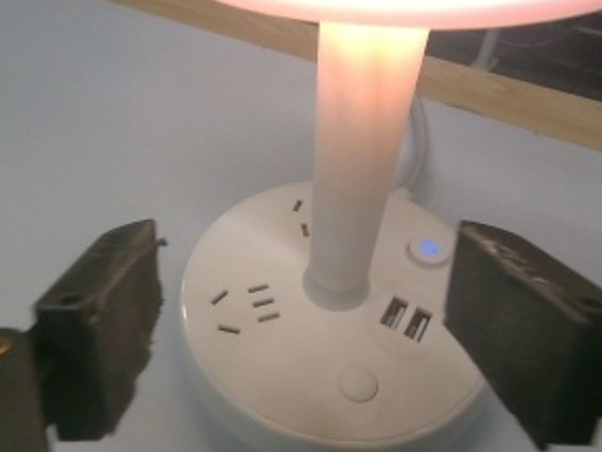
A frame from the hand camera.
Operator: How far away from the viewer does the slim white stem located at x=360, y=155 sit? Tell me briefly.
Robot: Somewhere near 116 millimeters.
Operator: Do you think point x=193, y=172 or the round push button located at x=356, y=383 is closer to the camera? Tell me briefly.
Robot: That would be the round push button located at x=356, y=383.
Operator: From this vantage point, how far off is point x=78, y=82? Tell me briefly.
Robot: Somewhere near 313 millimeters.
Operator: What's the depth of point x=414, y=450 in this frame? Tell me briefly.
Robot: Looks like 137 millimeters.
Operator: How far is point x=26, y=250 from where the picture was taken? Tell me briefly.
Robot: Around 208 millimeters.
